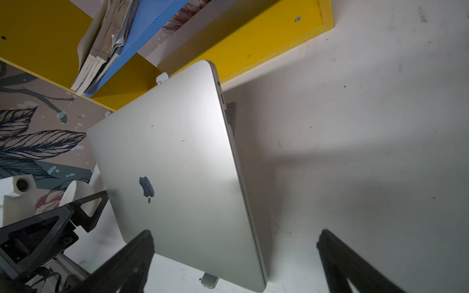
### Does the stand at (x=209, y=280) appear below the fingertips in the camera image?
Yes.

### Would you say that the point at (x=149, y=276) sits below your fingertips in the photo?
Yes.

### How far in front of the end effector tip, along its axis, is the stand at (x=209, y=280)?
Looks like 4.8 centimeters.

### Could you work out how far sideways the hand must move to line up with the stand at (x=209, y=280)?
3.2 centimeters to the left, roughly.

